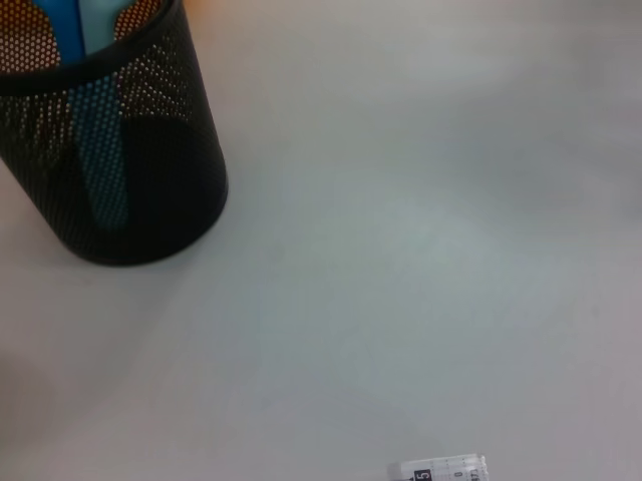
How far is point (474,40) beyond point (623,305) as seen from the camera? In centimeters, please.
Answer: 8.5 centimetres
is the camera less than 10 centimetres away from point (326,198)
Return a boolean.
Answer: False
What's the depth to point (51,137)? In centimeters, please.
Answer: 19.5 centimetres
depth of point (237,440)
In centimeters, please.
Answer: 21.7 centimetres
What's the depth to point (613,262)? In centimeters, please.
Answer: 24.9 centimetres
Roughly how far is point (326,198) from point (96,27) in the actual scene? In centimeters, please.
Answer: 11.4 centimetres
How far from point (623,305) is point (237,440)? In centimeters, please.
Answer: 15.5 centimetres
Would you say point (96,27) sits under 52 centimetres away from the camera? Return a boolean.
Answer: True
